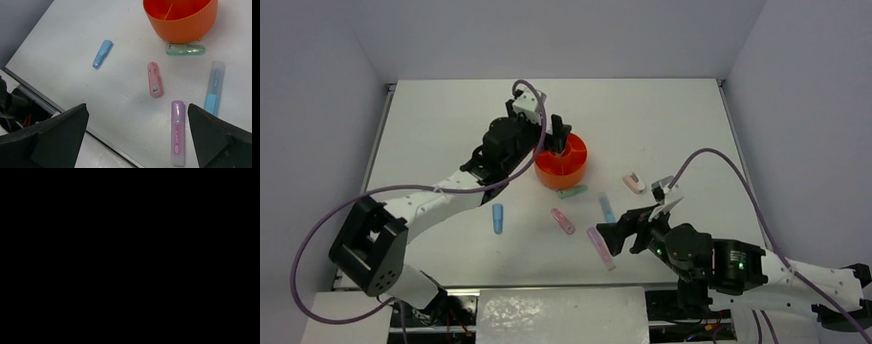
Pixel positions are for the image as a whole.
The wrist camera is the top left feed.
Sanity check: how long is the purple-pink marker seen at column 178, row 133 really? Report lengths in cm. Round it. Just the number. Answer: 12
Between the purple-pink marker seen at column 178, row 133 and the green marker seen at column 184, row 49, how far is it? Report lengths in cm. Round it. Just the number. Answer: 18
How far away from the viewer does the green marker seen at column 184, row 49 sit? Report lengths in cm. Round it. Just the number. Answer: 38
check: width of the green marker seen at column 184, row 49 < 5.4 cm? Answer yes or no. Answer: Yes.
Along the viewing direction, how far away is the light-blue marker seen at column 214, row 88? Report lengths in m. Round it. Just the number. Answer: 0.33
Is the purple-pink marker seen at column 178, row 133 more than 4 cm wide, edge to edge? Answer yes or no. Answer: No.
